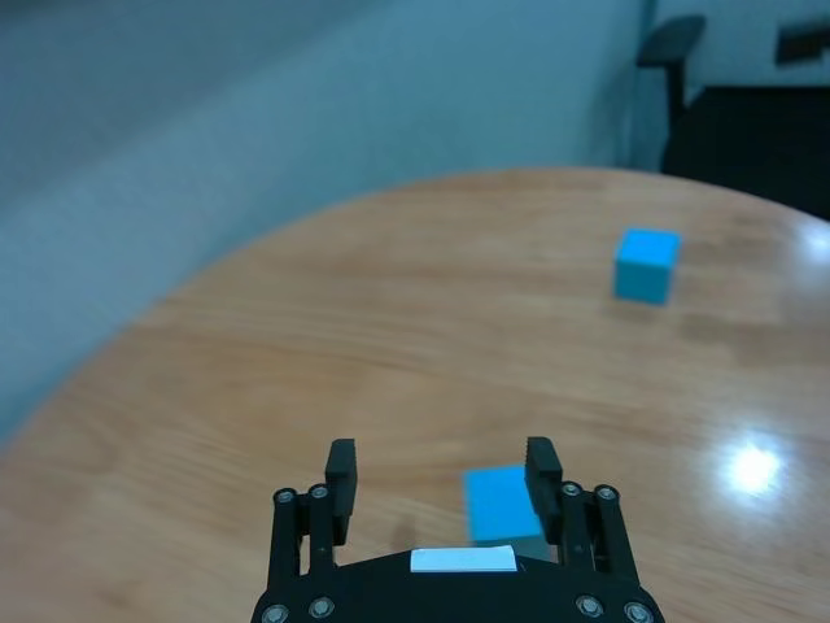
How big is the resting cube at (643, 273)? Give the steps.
Real size ~ 4.1 cm
Opposite edges: (638, 300), (652, 231)
Size in the image = sqrt((652 - 638)**2 + (300 - 231)**2) = 70 px
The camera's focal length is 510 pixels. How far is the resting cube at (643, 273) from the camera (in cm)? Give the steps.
Distance from the camera = focal length * real size / size in the image = 510 * 4.1 / 70 = 29.9 cm
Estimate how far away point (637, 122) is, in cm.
124.3
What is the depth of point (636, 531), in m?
0.212
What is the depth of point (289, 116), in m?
0.494
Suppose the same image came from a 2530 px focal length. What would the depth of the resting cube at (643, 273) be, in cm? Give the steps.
Distance from the camera = focal length * real size / size in the image = 2530 * 4.1 / 70 = 148.2 cm
